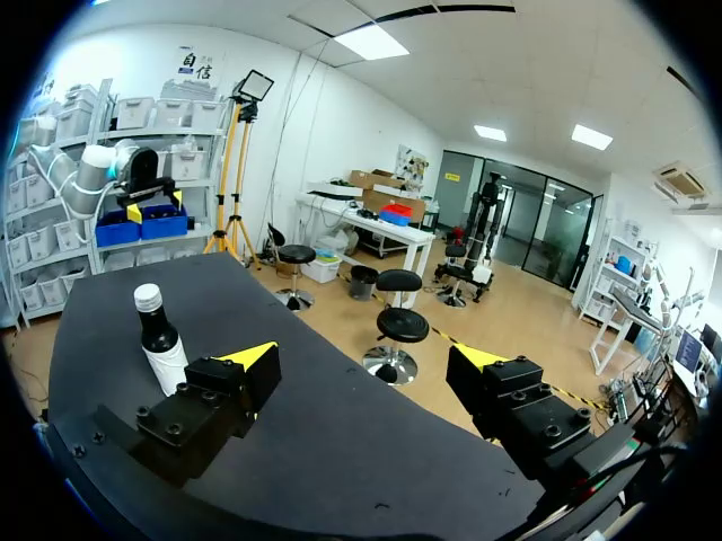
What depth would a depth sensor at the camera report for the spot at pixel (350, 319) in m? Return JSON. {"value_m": 1.99}
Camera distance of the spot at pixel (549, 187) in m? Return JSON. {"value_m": 3.59}
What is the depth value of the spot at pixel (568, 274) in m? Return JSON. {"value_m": 3.64}
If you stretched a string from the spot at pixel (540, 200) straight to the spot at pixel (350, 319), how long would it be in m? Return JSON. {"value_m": 4.50}
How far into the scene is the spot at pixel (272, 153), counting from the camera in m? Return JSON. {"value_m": 2.32}
